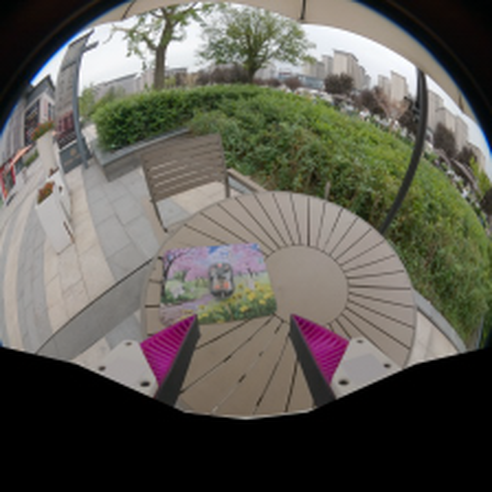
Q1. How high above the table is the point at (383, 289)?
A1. 0 mm

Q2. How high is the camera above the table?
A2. 409 mm

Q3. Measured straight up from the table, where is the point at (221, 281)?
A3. 25 mm

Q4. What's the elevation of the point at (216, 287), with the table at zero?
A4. 25 mm

